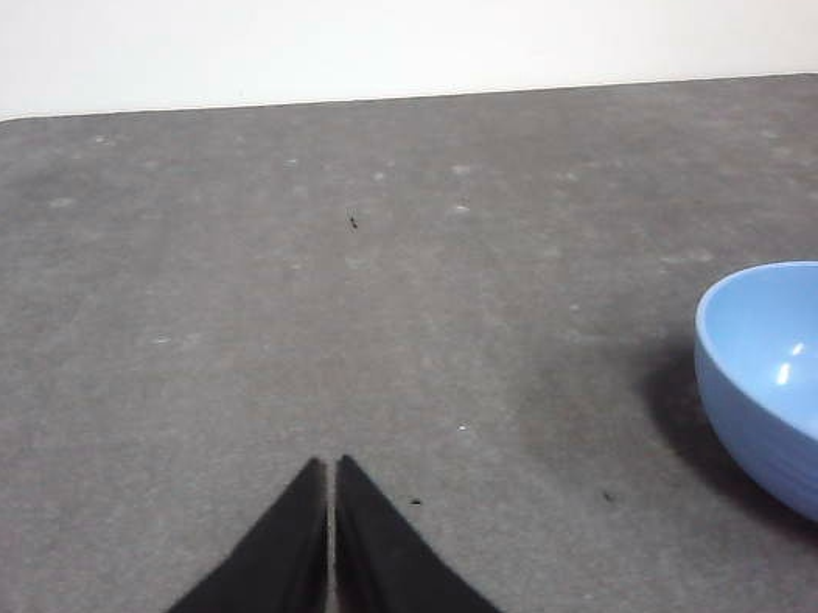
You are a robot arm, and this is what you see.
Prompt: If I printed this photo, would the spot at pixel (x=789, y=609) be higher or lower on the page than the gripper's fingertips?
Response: In the photo, the spot at pixel (x=789, y=609) appears lower than the gripper's fingertips.

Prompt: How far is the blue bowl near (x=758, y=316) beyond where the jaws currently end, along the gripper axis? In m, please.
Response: That'd be 0.174 meters.

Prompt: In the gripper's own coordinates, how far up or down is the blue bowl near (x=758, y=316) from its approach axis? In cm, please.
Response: It's 3.7 centimeters down.

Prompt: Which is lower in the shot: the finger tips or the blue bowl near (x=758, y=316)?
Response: In the shot, the finger tips appear lower than the blue bowl near (x=758, y=316).

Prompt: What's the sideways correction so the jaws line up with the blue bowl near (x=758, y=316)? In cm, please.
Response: Should be 17.8 centimeters to the right.

